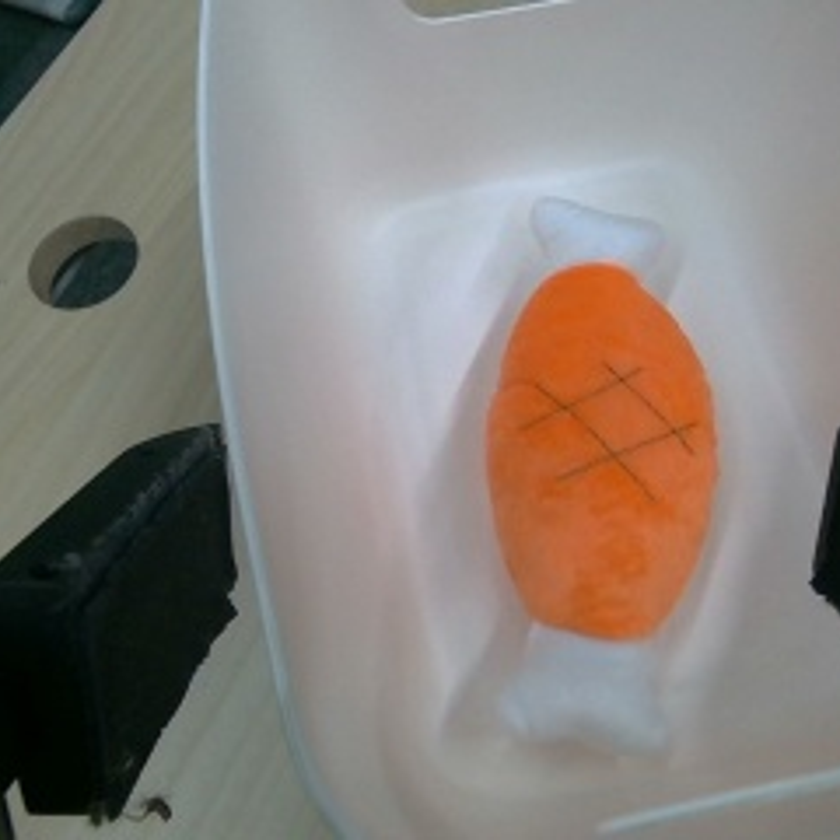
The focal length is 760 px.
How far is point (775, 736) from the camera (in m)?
0.246
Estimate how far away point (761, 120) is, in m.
0.284
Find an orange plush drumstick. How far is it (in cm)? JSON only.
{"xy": [600, 411], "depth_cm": 23.3}
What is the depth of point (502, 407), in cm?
24.5
